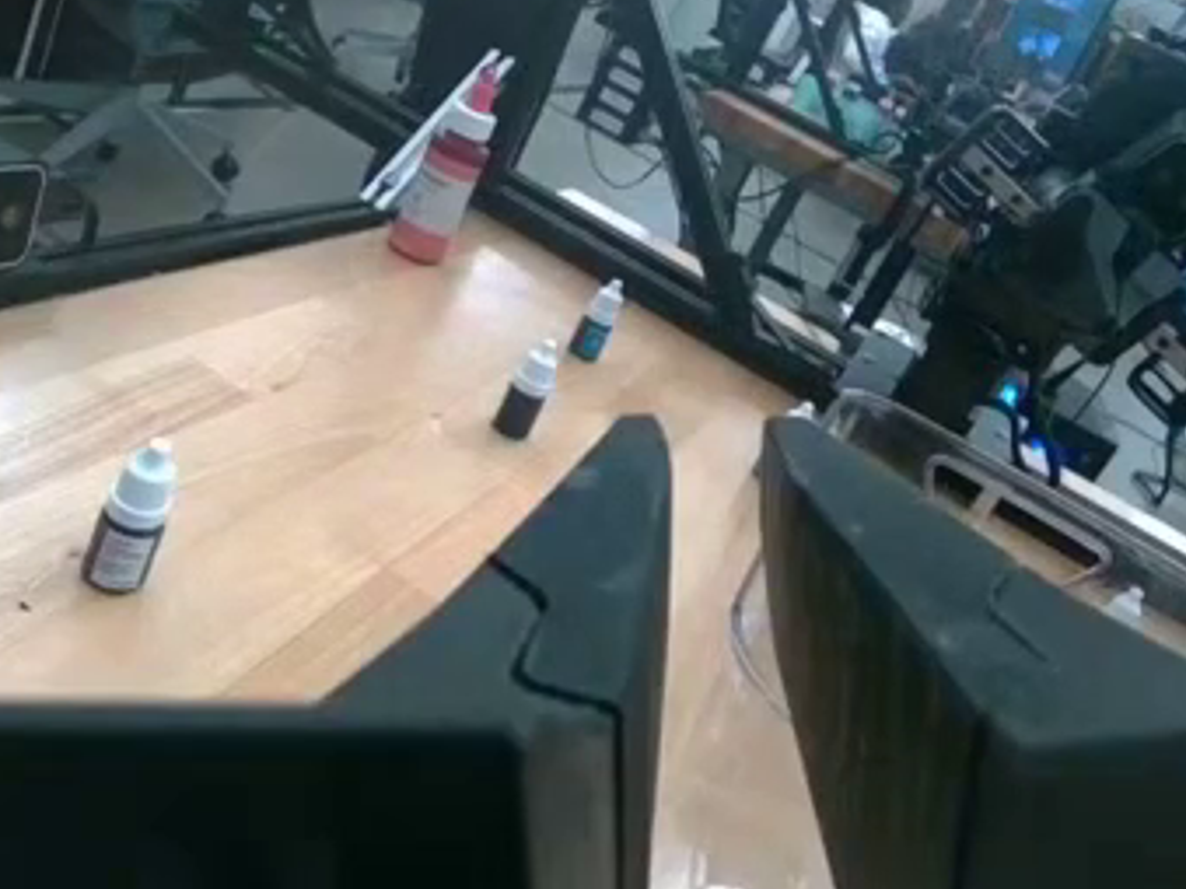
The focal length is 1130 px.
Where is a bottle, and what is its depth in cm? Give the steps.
Pixel: (138, 509)
Edges: (106, 588), (164, 442)
Apparent size = √((164 − 106)² + (588 − 442)²) = 157 px
Real size ≈ 4.7 cm
Depth = focal length × real size / apparent size = 1130 × 4.7 / 157 = 33.8 cm
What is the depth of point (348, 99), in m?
0.848
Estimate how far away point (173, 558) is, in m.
0.364
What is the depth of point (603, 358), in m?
0.675
